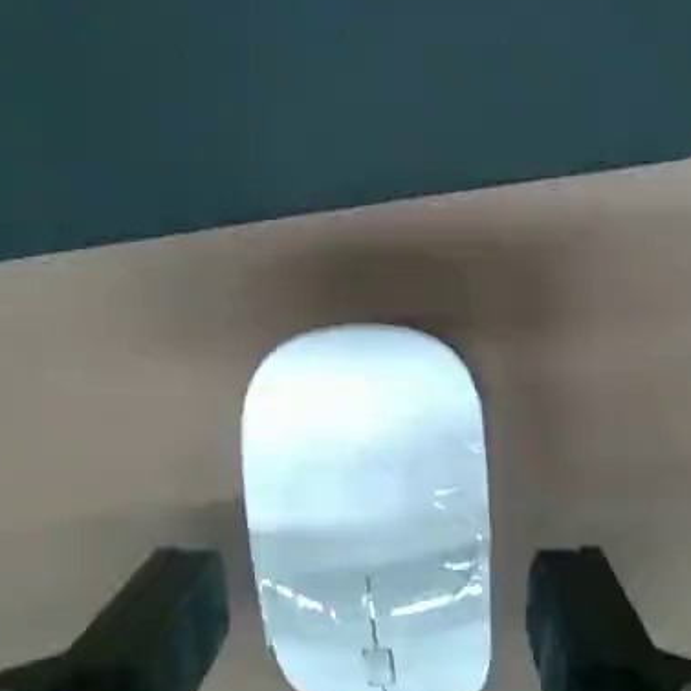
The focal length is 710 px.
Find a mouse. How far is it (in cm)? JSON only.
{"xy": [363, 466], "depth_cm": 15.5}
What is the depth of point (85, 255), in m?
0.172
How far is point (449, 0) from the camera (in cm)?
14.9
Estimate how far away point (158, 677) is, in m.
0.105
